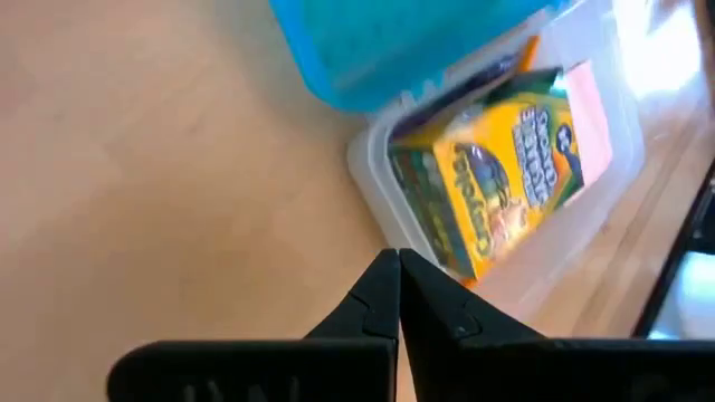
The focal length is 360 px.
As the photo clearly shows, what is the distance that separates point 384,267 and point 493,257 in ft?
0.352

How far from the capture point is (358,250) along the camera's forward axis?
18.2 centimetres

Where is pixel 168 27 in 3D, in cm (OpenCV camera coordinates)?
(-7.2, -6.6, 13.4)

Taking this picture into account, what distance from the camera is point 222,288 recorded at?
14.8 cm

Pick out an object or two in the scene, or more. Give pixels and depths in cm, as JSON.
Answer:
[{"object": "dark pen", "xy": [470, 83], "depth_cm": 21.1}]

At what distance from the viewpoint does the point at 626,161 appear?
0.340 m

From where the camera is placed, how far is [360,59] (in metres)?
0.173

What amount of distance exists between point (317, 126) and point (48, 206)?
10.4 centimetres

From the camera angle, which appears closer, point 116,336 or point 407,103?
point 116,336

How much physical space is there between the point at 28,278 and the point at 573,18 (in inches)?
14.30

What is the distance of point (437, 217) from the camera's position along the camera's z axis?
6.55 inches

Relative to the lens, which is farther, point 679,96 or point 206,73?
point 679,96

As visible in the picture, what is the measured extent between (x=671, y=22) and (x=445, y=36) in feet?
1.184

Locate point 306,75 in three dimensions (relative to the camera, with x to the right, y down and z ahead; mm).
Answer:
(-23, -56, 157)

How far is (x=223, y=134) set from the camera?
0.146 m

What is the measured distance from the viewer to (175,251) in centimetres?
13.8

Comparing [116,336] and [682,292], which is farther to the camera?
[682,292]

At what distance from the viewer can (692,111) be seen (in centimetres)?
43.3
